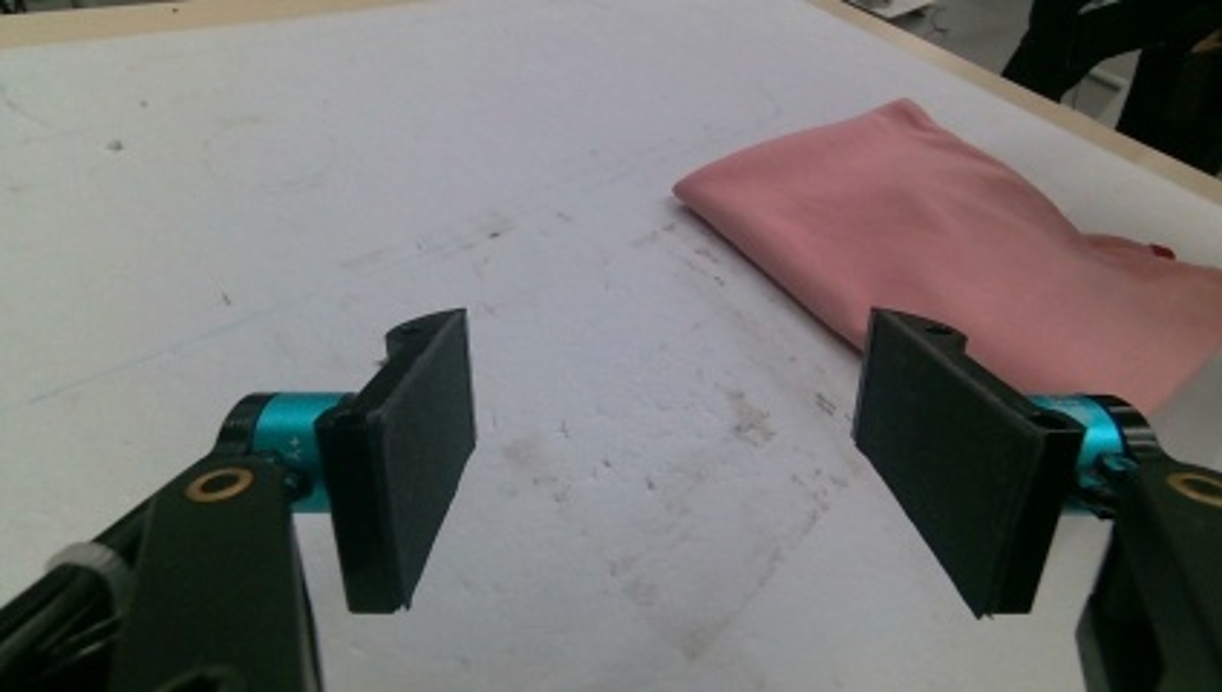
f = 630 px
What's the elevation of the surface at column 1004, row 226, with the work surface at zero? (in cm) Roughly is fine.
Approx. 3cm.
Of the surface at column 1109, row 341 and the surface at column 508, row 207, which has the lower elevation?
The surface at column 508, row 207.
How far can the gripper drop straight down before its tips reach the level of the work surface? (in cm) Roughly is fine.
Approx. 7cm.
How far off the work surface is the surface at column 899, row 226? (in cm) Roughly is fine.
Approx. 2cm.
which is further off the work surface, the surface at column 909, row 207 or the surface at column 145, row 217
The surface at column 909, row 207.
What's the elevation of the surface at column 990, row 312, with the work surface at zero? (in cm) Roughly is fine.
Approx. 2cm.
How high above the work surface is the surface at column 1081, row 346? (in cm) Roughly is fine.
Approx. 2cm.
